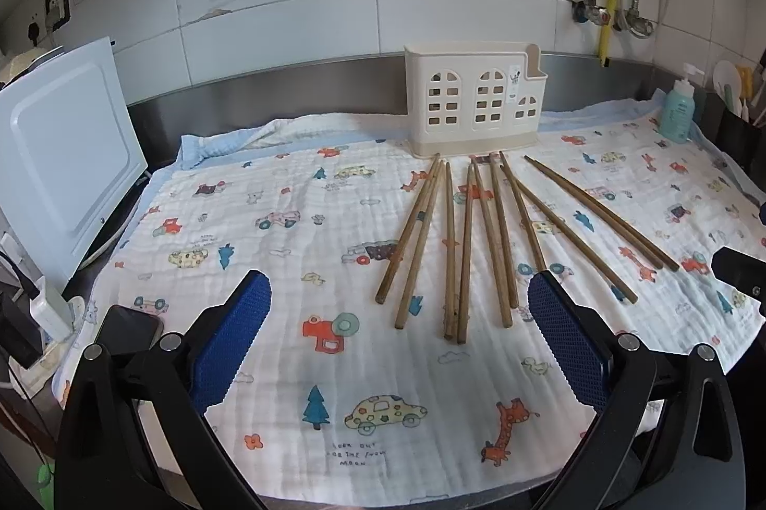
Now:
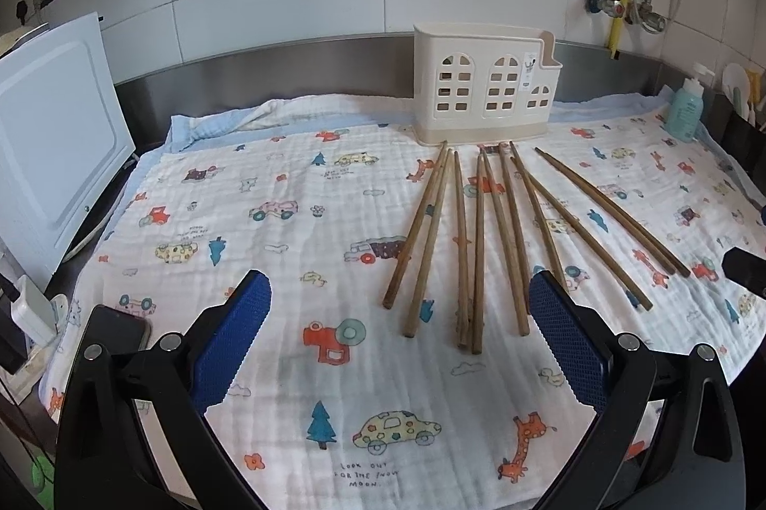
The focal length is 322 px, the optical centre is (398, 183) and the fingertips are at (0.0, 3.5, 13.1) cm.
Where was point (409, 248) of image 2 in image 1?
[400, 250]
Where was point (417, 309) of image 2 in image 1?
[406, 304]
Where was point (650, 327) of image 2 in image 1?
[636, 320]
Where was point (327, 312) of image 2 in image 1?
[325, 308]
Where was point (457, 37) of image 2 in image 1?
[443, 55]
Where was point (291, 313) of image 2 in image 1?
[293, 309]
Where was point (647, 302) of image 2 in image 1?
[632, 295]
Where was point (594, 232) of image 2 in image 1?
[579, 232]
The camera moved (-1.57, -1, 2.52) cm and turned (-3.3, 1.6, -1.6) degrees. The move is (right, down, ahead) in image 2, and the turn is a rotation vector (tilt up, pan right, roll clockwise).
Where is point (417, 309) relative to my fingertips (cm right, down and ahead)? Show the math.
Same point in image 1: (406, 304)
Lens distortion: small
With the camera's turn undone = (406, 304) rotated by (3.3, -1.6, 1.6) degrees = (394, 283)
Parallax in y = 283 - 309 = -26 px
Pixels from centre = 283 - 183 = 100 px
Depth = (focal length * move down - pixels from centre * move ahead) / parallax = (322 * (-1) - 100 * 2.52) / (-26) = (-322 - 252) / (-26) = -574 / (-26) = 22.1 cm
Right of the camera ≈ 1.4 cm
Down from the camera ≈ 9.2 cm
From the fingertips = (right, down, depth) - fingertips = (1.4, 9.2, 22.1) - (0.0, 3.5, 13.1) = (1.4, 5.7, 9.0) cm
Between the fingers? no
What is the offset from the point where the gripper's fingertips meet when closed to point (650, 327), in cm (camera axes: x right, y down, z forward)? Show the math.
Same point in image 1: (636, 320)
Lens distortion: too large to triangulate
Depth ≈ 18.1 cm
Right of the camera ≈ 20.5 cm
Down from the camera ≈ 11.8 cm
From the fingertips = (right, down, depth) - fingertips = (20.5, 11.8, 18.1) - (0.0, 3.5, 13.1) = (20.5, 8.3, 5.0) cm
Between the fingers? no
